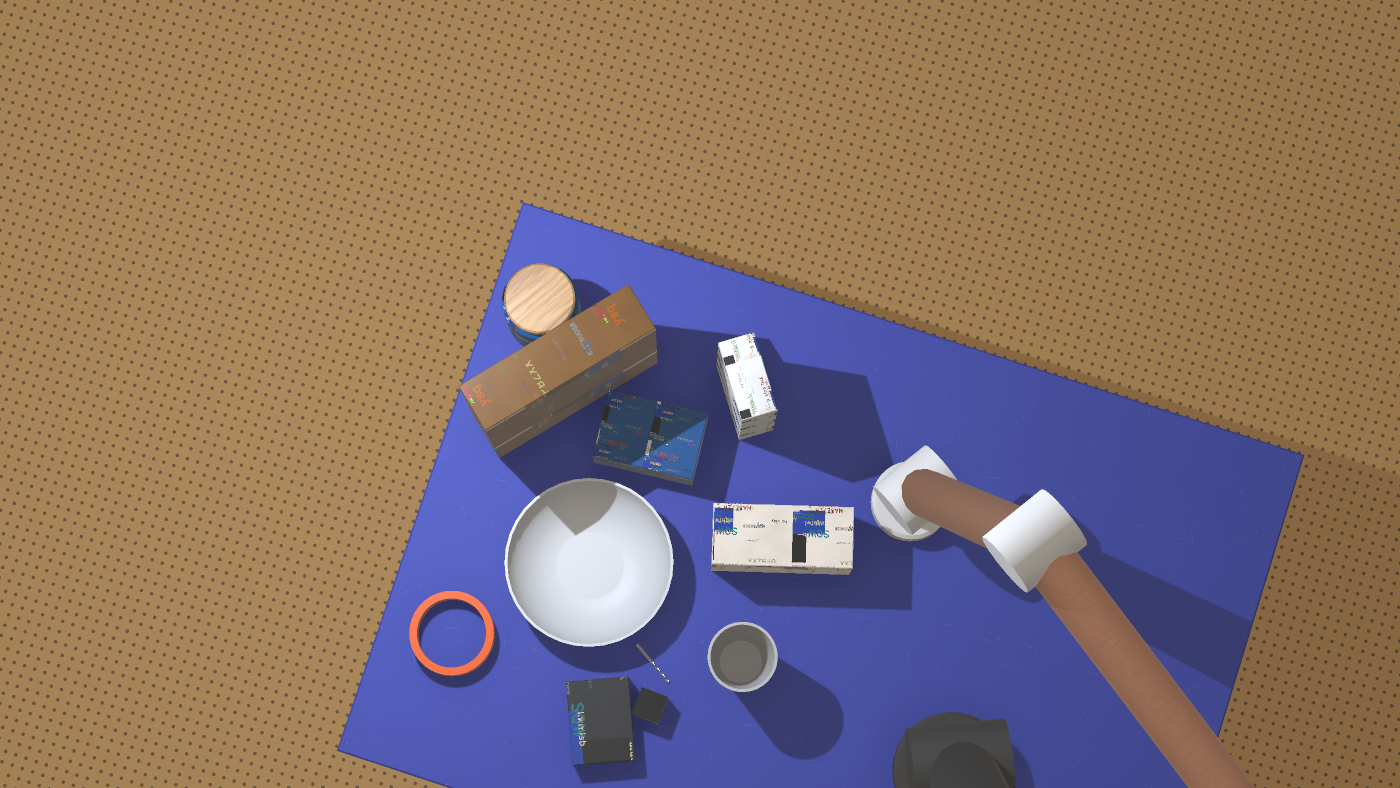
Q: How far would I have to move to get from the surface at (1113, 618) to the box @ (650, 437) in a straight line?
A: About 0.72 metres.
Q: From this vantage point, how far off is the block @ (650, 705)?
A: About 3.59 metres.
Q: Can you estimate how far the cup @ (742, 656) is from the block @ (650, 705)?
A: About 0.12 metres.
Q: What's the distance from my viewpoint to the box @ (650, 437)?
A: About 3.59 metres.
Q: Is the cup @ (742, 656) further back in the scene than the surface at (1113, 618)?
A: Yep.
Q: Estimate the distance from the camera to the surface at (121, 302).
A: About 4.29 metres.
